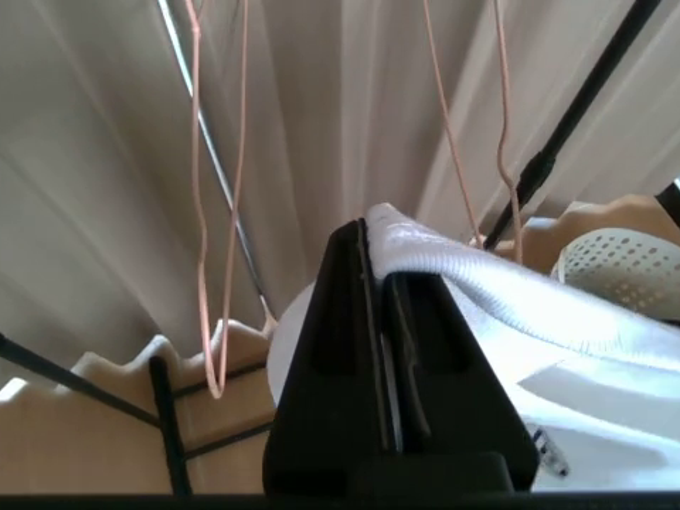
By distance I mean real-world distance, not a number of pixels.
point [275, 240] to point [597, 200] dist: 114.2 centimeters.
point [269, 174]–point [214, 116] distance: 21.0 centimeters.
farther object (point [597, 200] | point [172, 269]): Point [597, 200].
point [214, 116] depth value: 62.0 centimeters.
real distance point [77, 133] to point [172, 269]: 42.2 centimeters.
